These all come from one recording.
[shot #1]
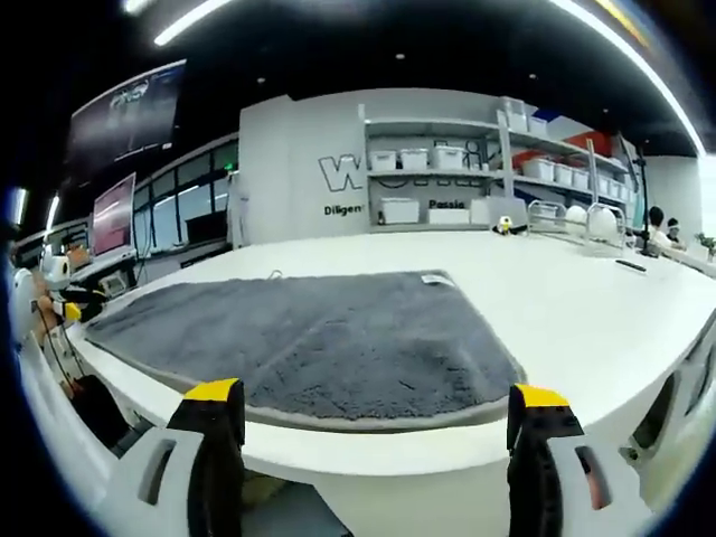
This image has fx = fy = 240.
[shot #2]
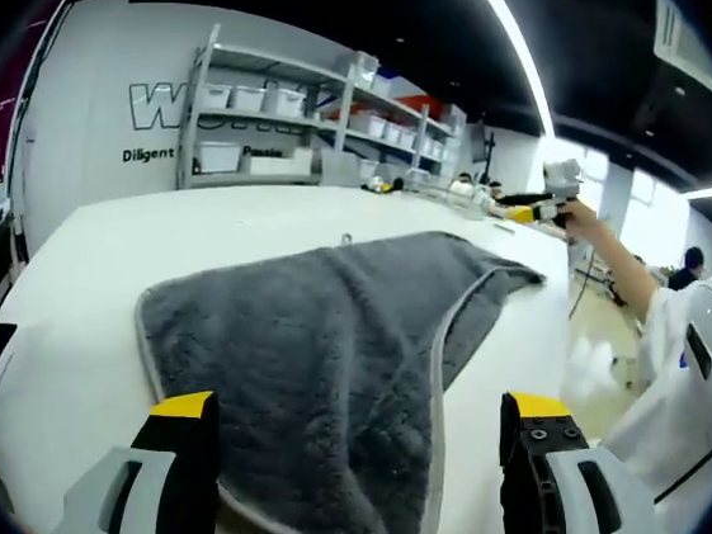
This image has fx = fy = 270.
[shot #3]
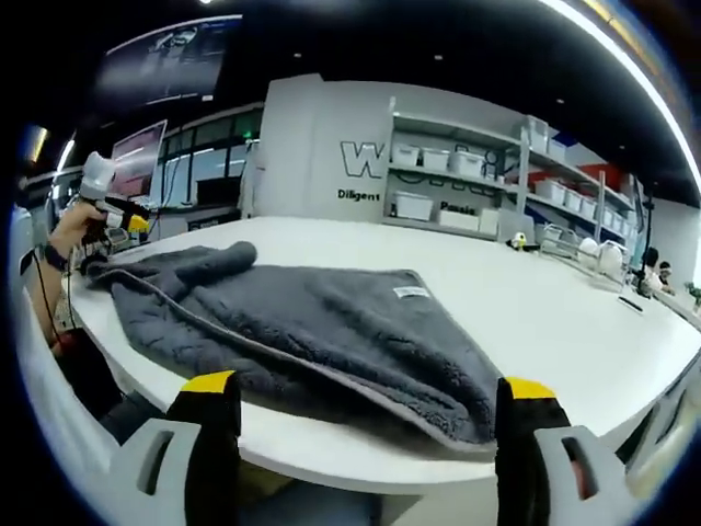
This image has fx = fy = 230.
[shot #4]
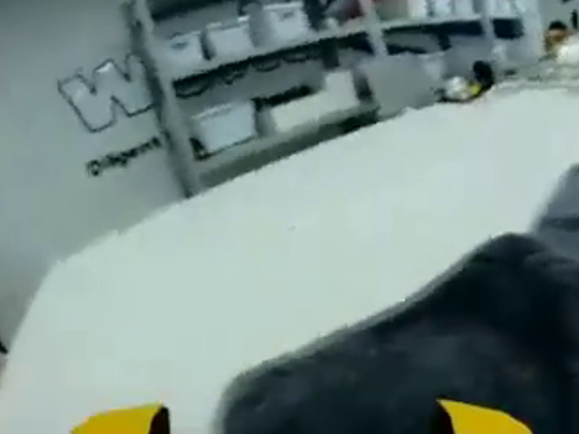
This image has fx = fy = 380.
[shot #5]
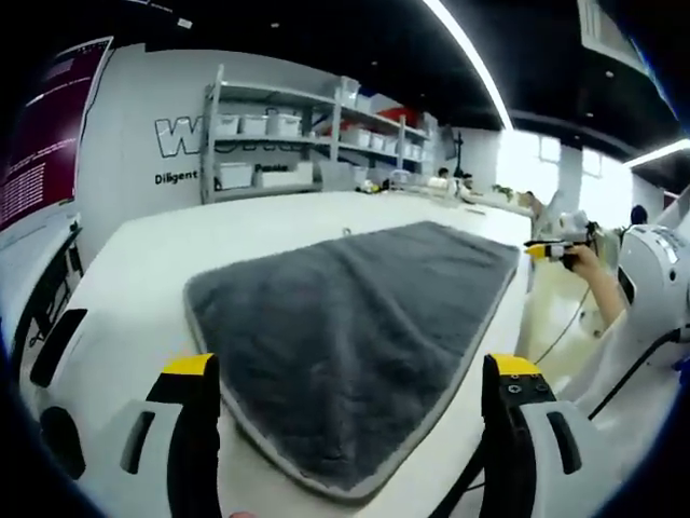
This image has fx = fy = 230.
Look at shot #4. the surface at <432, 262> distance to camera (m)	0.36
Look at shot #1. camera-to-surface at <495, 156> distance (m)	2.50
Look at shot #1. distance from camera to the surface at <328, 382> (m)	0.17
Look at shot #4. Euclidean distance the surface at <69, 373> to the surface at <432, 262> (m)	0.42
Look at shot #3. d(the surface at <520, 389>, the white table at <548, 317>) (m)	0.32
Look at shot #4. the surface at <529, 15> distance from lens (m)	3.71
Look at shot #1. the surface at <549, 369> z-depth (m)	0.15
